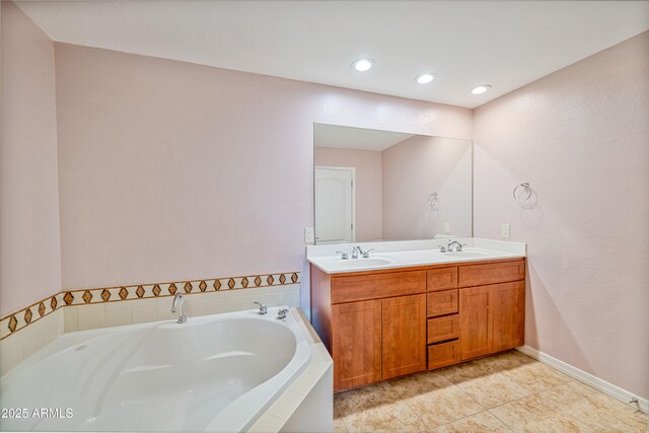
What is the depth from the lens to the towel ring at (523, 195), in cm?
218.2
